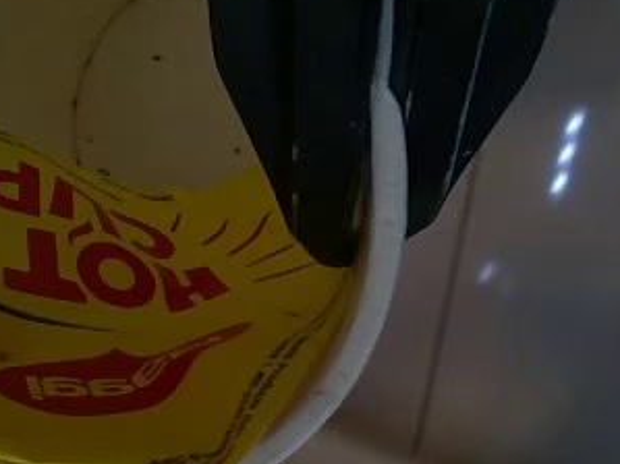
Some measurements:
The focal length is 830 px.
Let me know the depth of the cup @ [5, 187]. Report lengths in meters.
0.142 meters

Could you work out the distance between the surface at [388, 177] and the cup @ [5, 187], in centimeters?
8.8 centimeters

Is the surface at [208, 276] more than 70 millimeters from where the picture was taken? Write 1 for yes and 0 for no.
1

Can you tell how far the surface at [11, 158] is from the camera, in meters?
0.147 meters

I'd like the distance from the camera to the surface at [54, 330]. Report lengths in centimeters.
12.3 centimeters

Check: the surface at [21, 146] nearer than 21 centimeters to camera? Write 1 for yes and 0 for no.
1

